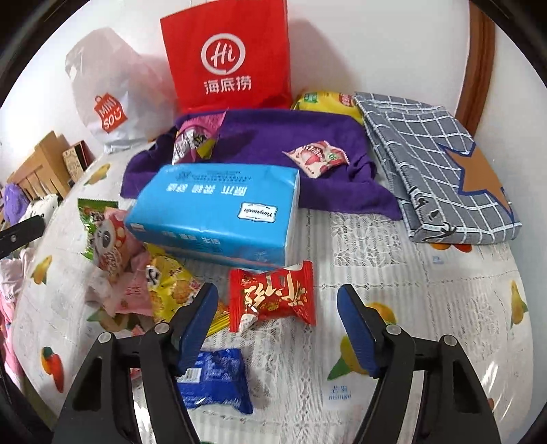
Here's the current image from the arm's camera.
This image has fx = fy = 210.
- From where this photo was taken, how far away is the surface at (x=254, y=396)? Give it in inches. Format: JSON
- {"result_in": 4.7}
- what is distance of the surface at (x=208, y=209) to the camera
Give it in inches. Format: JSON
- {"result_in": 6.2}
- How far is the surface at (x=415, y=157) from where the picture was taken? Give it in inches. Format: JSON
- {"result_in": 9.7}
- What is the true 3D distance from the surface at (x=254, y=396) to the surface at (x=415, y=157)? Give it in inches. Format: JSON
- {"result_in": 13.4}
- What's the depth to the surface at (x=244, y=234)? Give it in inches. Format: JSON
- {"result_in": 5.7}
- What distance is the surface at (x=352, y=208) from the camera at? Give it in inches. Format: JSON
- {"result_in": 8.7}
